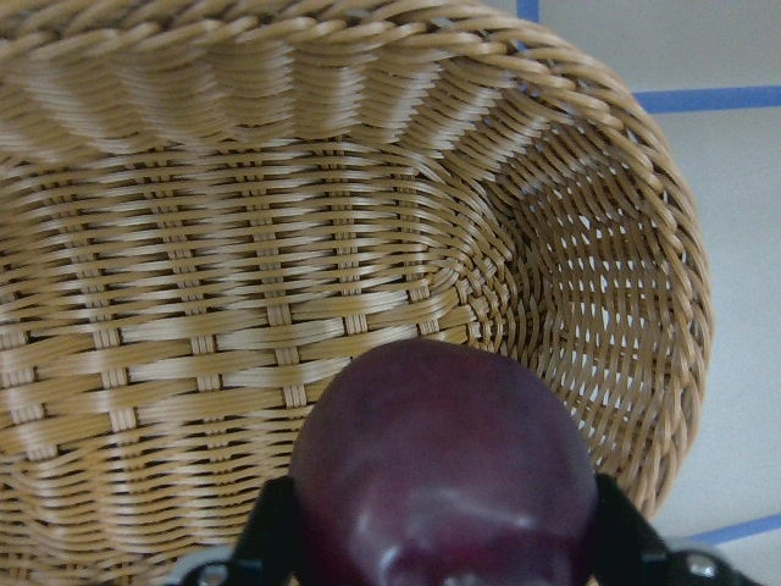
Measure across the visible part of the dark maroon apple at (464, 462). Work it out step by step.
True size ≈ 7.5 cm
Edges: (292, 462), (588, 462)
Apparent size = 588 - 292 = 296 px
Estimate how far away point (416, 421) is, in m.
0.135
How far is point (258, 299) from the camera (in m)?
0.230
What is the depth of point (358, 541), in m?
0.125
